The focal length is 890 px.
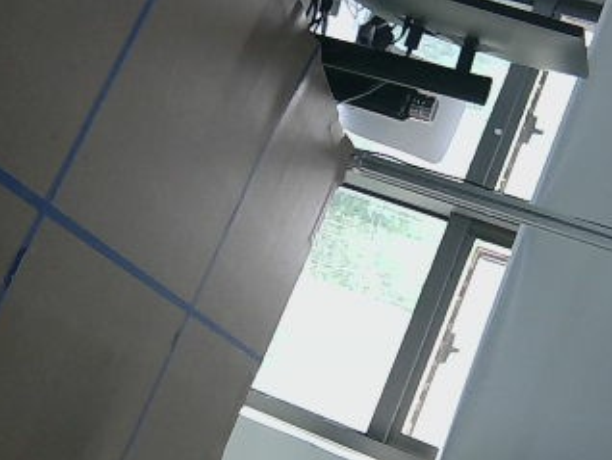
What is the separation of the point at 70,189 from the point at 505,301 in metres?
2.09

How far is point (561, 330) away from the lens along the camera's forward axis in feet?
8.64

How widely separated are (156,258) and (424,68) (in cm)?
49.8

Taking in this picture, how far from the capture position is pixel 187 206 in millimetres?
1011

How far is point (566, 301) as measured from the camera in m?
2.65

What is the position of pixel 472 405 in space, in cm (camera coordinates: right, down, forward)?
(49.2, 51.8, 262.1)

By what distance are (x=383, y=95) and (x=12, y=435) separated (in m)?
0.86

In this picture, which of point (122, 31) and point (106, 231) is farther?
point (106, 231)

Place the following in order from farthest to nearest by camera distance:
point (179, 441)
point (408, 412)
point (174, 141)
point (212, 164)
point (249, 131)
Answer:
point (408, 412), point (179, 441), point (249, 131), point (212, 164), point (174, 141)

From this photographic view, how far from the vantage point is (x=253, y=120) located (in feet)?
3.62

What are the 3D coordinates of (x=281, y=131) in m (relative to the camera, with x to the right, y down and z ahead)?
(-0.032, -0.132, 1.207)

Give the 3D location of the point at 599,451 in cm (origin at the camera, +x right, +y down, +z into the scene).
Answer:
(83.6, 63.1, 251.9)

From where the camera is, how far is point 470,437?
102.18 inches

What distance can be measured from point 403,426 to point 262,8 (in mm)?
2015

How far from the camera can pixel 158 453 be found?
3.867 feet

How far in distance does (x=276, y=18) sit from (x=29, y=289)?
46.7 centimetres

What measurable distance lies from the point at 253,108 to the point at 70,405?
412 mm

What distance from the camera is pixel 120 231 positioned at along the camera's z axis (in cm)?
88.4

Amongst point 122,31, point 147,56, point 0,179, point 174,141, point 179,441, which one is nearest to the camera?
point 0,179

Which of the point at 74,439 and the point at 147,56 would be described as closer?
the point at 147,56

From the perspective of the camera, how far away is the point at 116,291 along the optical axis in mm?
921

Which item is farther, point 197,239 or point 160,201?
point 197,239

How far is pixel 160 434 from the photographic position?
1.16 m
